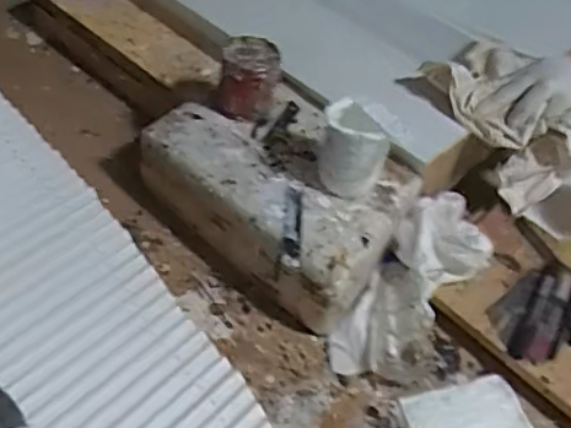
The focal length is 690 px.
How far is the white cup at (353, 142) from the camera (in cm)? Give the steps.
Edge pixels: (350, 98), (350, 199)
Actual span: about 10.0 cm
Span in pixels = 199 - 98 = 101 px
Distance = focal length * actual span / span in pixels = 690 * 10.0 / 101 = 68.3 cm
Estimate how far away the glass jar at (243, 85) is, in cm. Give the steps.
Edge pixels: (248, 35), (249, 122)
Actual span: about 9.4 cm
Span in pixels = sqrt((249 - 248)^2 + (122 - 35)^2) = 87 px
Distance = focal length * actual span / span in pixels = 690 * 9.4 / 87 = 74.6 cm
